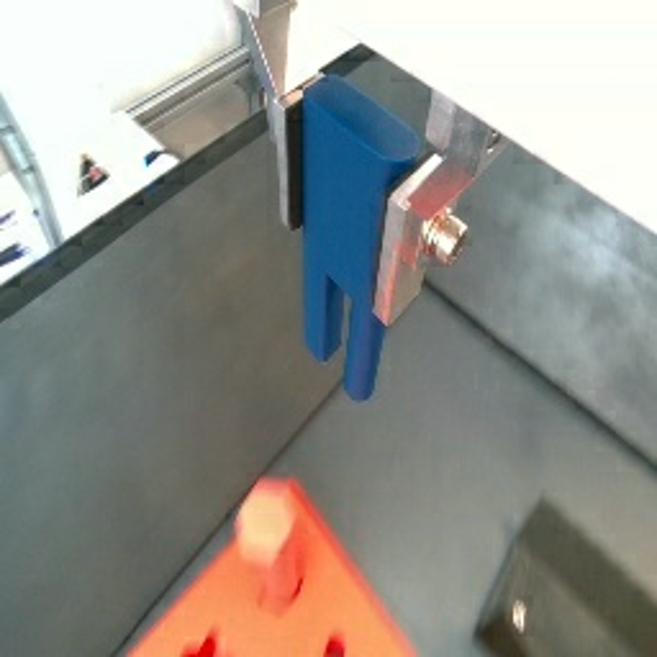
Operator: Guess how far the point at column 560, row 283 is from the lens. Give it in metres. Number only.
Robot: 0.440
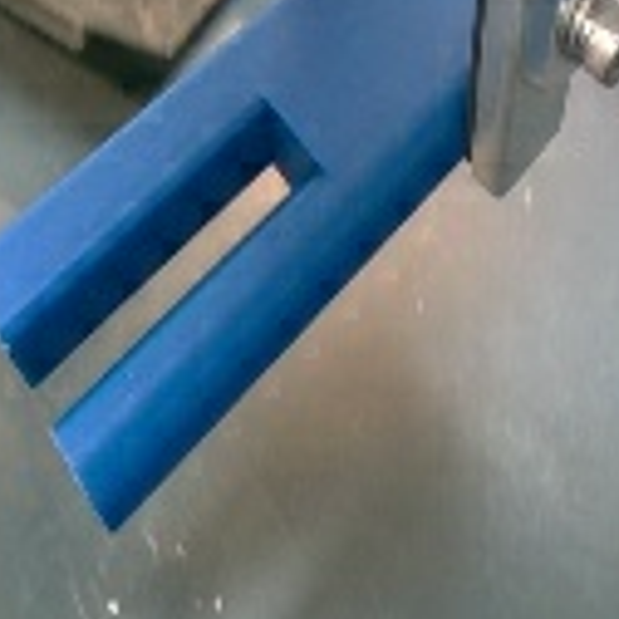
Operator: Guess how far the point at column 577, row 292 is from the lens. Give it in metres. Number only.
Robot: 0.208
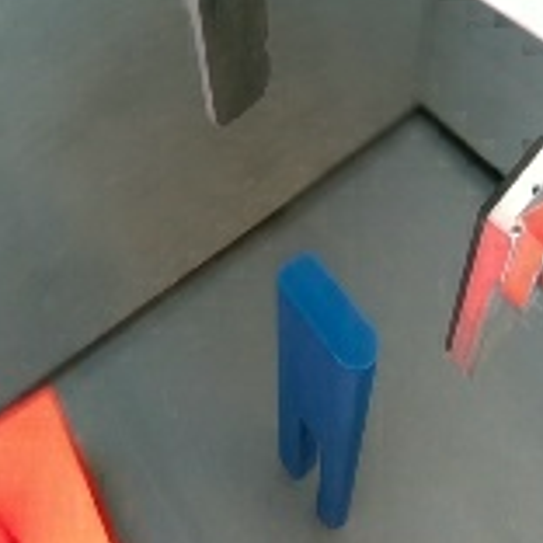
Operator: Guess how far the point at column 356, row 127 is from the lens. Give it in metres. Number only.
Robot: 0.349
